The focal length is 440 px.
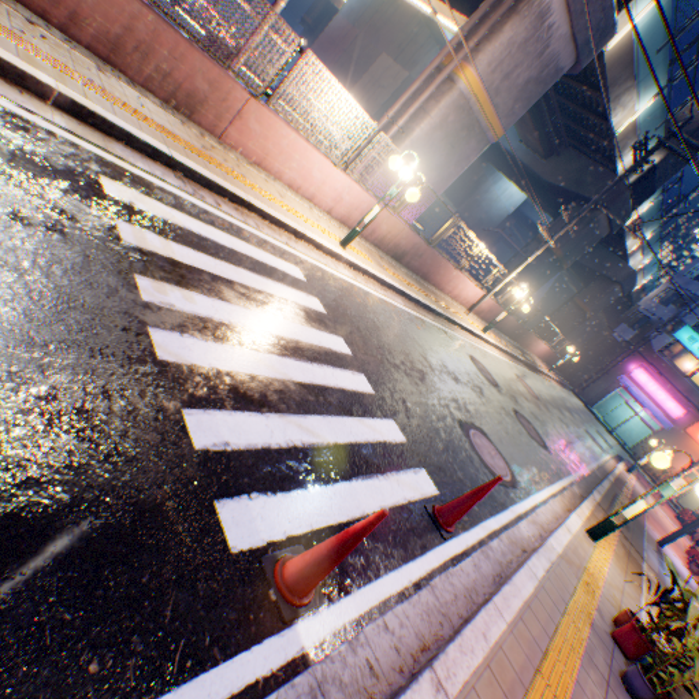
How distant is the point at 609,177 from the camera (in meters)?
21.2

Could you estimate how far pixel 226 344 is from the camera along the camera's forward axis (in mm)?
4168

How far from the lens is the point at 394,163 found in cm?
866

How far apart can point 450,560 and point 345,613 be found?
5.89 ft

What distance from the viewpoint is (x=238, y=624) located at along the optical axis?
2.44 meters

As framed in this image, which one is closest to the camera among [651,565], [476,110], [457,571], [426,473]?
[457,571]

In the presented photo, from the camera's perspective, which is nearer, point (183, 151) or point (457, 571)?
point (457, 571)

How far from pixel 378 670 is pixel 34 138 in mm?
5305

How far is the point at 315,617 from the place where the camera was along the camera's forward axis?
2.83 m

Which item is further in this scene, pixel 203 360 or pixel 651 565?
pixel 651 565

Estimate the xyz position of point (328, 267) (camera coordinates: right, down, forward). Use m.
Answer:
(-0.39, -1.61, 8.51)

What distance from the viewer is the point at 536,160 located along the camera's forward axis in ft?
76.9

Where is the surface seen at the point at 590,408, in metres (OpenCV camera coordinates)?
(19.95, 4.82, 35.75)

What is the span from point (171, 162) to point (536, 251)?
14218mm

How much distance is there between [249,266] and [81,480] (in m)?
3.87

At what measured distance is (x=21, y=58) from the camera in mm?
4613

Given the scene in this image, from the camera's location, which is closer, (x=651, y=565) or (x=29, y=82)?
(x=29, y=82)

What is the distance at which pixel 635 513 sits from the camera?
301 inches

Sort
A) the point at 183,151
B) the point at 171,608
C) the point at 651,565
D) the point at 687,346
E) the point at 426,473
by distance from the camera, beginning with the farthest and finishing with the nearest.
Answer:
the point at 687,346 > the point at 651,565 > the point at 183,151 > the point at 426,473 > the point at 171,608

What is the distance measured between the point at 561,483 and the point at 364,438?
7.63m

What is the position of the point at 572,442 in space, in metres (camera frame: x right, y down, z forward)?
(8.39, 3.47, 16.30)

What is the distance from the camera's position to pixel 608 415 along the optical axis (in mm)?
38746

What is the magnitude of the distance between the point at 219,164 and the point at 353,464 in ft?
17.8
